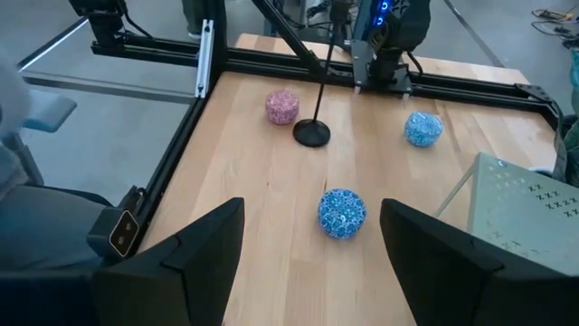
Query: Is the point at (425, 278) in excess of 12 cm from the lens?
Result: No.
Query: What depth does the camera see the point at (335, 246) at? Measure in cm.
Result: 38.7 cm from the camera.
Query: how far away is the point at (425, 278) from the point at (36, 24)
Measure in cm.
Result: My estimate is 325.1 cm.
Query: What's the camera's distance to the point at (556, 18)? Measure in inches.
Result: I'd estimate 133.5 in.
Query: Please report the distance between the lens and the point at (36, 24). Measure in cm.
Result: 233.8 cm or so.
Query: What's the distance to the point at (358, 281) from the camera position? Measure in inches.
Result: Around 14.1 in.
